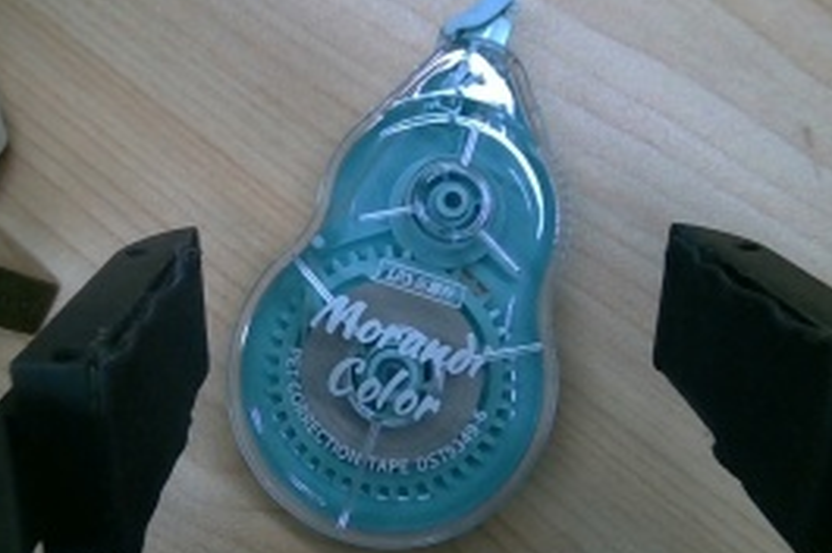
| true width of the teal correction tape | 1.8 inches. |
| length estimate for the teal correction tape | 2.9 inches. |
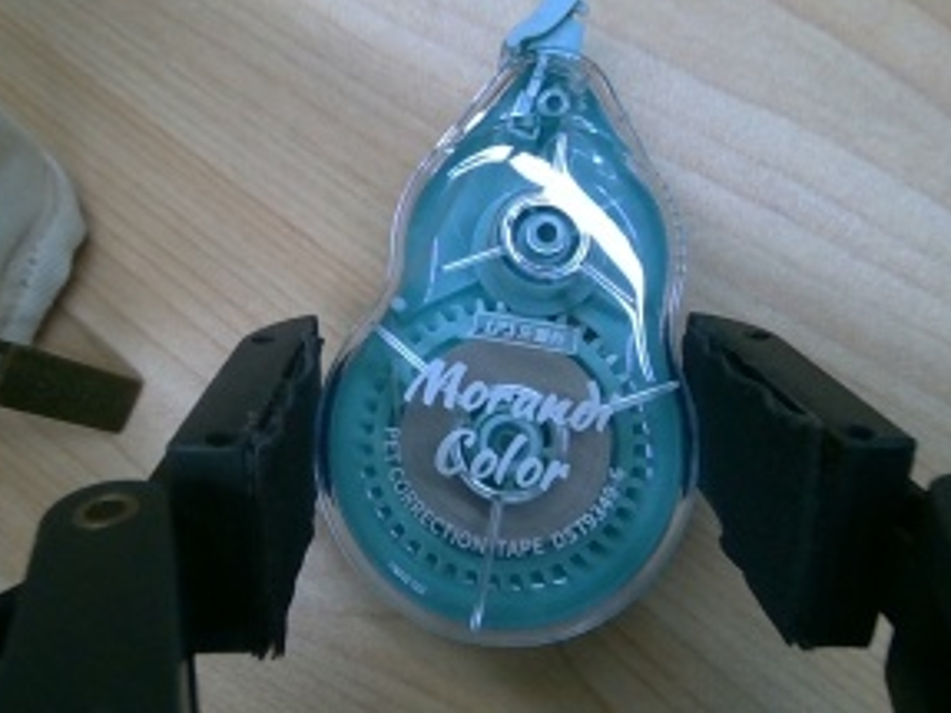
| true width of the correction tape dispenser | 1.5 inches. |
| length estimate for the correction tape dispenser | 2.6 inches. |
